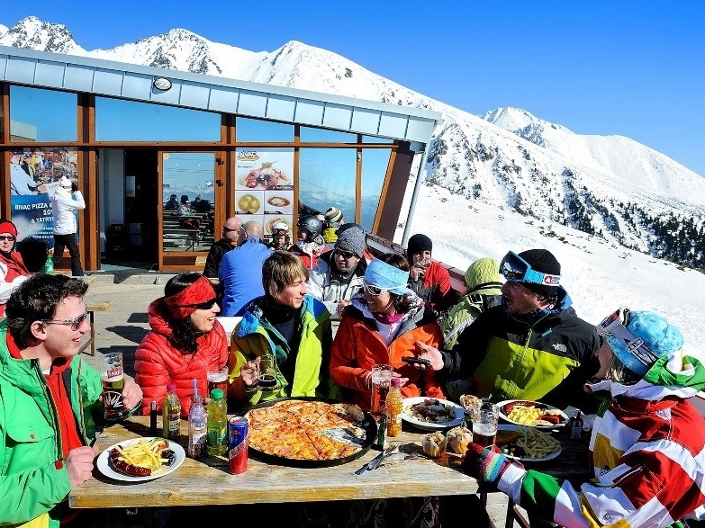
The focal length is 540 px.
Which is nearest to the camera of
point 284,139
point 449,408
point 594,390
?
point 594,390

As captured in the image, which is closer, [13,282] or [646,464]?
[646,464]

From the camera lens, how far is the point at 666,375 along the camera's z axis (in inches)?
82.9

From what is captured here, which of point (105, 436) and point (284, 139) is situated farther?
point (284, 139)

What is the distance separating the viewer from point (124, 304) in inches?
362

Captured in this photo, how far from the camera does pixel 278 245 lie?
7.68m

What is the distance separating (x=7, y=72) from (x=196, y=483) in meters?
11.4

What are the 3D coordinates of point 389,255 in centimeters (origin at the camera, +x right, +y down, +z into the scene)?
(38, -9, 554)

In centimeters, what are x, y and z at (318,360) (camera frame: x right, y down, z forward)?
(-22, 61, 344)

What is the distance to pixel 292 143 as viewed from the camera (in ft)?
38.0

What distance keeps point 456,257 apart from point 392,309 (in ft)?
68.1

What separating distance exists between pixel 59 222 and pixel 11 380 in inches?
341

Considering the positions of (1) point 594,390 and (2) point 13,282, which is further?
(2) point 13,282

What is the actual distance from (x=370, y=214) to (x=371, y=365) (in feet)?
29.7

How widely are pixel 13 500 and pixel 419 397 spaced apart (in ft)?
6.68

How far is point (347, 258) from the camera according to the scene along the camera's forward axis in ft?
18.5

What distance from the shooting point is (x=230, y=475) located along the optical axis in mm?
2283

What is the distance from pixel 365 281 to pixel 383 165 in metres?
9.01

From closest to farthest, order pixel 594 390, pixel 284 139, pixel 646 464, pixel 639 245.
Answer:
pixel 646 464 < pixel 594 390 < pixel 284 139 < pixel 639 245

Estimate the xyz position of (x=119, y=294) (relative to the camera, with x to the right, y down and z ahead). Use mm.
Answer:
(-4235, 555, 9857)

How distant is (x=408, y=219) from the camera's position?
1179 cm

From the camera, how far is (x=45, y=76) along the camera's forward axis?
10669mm

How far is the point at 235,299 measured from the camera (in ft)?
19.0
